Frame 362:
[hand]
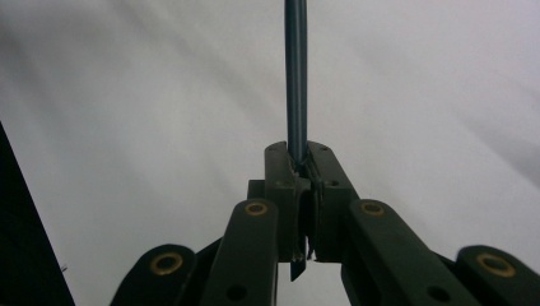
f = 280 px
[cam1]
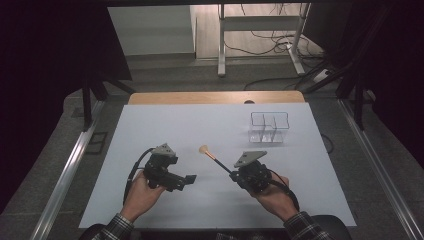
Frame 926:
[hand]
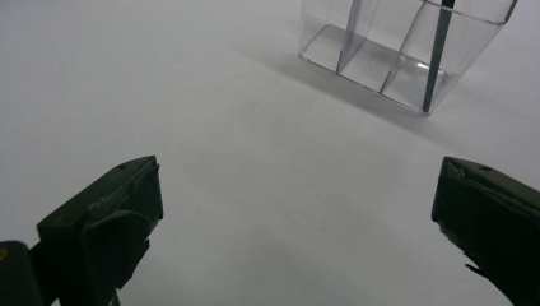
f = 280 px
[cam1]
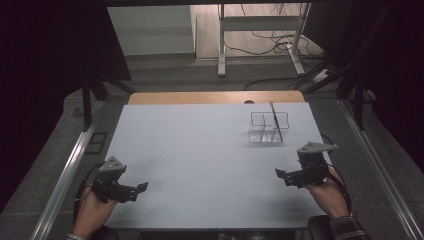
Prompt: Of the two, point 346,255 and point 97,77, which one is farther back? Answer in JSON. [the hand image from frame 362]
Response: {"answer": "point 97,77"}

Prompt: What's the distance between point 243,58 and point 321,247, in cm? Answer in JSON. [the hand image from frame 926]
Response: {"answer_cm": 18}

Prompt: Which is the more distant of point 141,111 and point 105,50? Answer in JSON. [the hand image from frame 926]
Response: {"answer": "point 105,50"}

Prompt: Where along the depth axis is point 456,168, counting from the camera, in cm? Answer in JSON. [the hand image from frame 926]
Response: {"answer_cm": 8}

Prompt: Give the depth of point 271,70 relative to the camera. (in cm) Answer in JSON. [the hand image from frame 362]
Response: {"answer_cm": 22}

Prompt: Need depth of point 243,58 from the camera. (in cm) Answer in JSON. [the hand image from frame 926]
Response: {"answer_cm": 26}

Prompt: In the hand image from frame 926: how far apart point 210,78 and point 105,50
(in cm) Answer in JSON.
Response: {"answer_cm": 12}

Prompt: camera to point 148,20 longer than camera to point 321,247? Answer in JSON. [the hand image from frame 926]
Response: {"answer": true}

